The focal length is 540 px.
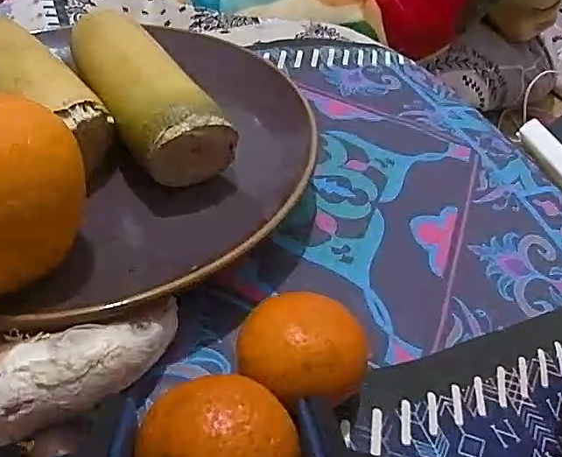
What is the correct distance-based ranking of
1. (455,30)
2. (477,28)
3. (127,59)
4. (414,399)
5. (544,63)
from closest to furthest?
(414,399), (127,59), (455,30), (477,28), (544,63)

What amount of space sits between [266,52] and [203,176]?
127 mm

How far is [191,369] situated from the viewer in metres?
0.144

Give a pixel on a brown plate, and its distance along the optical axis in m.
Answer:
(217, 199), 0.184 m

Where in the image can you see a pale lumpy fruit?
(8, 367)

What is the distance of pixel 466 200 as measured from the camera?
0.745ft

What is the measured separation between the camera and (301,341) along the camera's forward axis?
0.124 metres

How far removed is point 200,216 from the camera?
0.577 feet

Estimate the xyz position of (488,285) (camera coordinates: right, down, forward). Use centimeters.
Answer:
(7.8, 2.0, 19.0)

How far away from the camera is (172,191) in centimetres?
18.7

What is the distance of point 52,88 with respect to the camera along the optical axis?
6.83 inches

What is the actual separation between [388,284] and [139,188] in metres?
0.093

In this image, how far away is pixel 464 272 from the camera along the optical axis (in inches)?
7.58

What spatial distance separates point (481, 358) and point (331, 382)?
6.8cm

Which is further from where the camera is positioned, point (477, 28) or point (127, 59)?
point (477, 28)

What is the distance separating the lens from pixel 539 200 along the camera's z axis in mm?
235

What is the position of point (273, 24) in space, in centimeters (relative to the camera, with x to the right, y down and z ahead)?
(-0.2, -12.3, 31.0)

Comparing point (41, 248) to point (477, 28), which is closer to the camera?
point (41, 248)

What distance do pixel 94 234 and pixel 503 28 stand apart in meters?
0.717

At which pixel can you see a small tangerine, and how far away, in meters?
(217, 454), 0.095 meters
